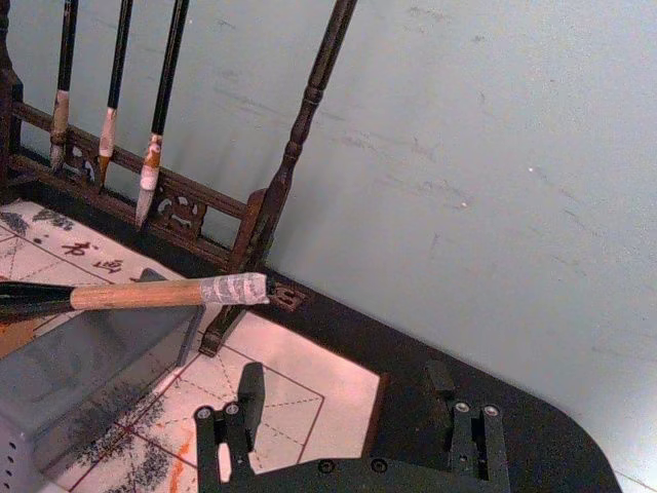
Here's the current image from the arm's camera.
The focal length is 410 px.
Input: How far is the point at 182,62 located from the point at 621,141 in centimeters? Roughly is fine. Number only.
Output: 41
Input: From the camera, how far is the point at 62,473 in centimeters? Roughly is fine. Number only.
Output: 21
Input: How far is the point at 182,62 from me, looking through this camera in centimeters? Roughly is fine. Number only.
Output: 41
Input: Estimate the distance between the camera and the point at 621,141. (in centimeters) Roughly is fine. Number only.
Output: 33
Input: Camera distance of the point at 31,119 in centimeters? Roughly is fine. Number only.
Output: 33
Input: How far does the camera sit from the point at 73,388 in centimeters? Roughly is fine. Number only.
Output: 19
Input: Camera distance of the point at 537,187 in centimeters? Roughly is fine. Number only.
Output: 36
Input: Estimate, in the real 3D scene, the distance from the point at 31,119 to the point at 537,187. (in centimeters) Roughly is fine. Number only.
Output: 43
